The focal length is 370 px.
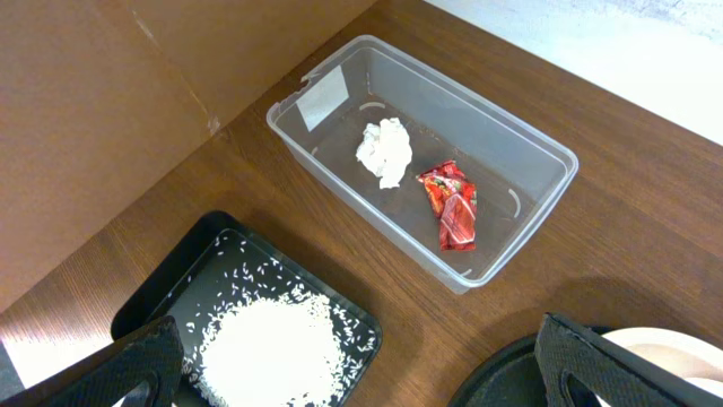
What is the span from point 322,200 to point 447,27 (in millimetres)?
375

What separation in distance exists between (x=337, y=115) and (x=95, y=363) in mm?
500

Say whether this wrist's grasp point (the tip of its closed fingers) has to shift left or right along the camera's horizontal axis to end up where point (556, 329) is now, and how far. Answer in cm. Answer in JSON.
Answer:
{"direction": "right", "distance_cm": 4.7}

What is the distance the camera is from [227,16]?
0.461m

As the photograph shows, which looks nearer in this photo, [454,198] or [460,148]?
[454,198]

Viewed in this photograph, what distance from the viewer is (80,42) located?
36.0 cm

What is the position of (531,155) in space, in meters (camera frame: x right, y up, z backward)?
(0.193, 0.056, -0.421)

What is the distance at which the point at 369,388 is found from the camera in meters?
0.393

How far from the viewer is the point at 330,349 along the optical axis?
0.408 metres

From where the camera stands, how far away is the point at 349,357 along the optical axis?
403 mm

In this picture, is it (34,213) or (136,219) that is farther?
(136,219)

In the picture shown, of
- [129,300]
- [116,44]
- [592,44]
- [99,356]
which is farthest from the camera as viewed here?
[592,44]

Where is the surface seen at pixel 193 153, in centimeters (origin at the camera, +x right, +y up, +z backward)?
(-25.9, 7.8, -55.6)

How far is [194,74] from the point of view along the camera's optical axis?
18.71 inches

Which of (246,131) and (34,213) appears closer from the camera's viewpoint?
(34,213)

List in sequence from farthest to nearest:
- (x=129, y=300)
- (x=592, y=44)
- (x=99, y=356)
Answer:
1. (x=592, y=44)
2. (x=129, y=300)
3. (x=99, y=356)

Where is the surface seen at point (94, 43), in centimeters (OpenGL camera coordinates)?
(-27.5, 16.4, -36.9)

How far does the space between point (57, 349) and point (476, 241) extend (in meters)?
0.531

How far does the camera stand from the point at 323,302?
1.416 ft

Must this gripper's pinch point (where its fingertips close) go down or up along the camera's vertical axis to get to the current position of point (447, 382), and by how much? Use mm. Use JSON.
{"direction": "down", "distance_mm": 155}

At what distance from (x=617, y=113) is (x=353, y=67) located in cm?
38.1

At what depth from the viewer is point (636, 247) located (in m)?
0.432

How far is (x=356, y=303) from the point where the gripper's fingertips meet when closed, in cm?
34.8

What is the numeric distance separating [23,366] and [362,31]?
2.209 feet

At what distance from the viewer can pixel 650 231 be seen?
439mm

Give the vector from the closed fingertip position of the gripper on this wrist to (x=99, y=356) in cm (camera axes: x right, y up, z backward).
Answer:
(-5.0, 0.4, 2.5)

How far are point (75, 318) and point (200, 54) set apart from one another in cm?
37.1
